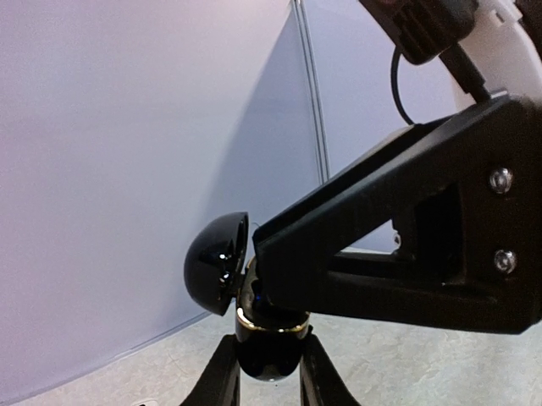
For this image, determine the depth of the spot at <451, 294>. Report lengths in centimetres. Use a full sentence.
From the viewpoint of this photo, the spot at <451, 294> is 6.0 centimetres away.
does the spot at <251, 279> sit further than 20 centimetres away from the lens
no
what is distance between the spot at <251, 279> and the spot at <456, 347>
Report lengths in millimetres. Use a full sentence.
The straight-line distance between the spot at <251, 279> and the spot at <456, 347> is 523 millimetres.
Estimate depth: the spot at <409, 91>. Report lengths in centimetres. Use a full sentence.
Looking through the camera, the spot at <409, 91> is about 74.9 centimetres away.
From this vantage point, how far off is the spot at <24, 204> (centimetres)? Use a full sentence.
Looking through the camera, the spot at <24, 204> is about 40.1 centimetres away.
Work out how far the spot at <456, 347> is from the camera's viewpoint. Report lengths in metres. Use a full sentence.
The distance from the camera to the spot at <456, 347> is 0.397 metres.
